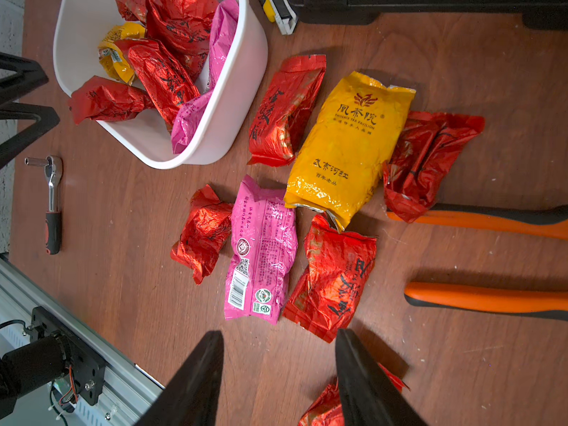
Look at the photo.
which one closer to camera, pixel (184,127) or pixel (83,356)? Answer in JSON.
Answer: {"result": "pixel (184,127)"}
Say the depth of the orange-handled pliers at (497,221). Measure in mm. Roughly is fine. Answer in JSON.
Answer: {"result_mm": 152}
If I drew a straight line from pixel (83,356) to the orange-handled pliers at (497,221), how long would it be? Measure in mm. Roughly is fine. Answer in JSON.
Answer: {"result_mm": 532}
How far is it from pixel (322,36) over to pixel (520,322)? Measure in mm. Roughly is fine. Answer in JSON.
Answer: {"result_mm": 251}
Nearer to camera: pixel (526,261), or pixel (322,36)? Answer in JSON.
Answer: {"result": "pixel (526,261)"}
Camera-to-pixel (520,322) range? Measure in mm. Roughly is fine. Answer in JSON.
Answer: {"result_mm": 165}
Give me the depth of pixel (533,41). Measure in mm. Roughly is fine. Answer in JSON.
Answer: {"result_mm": 154}
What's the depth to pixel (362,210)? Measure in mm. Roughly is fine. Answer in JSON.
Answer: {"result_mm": 201}
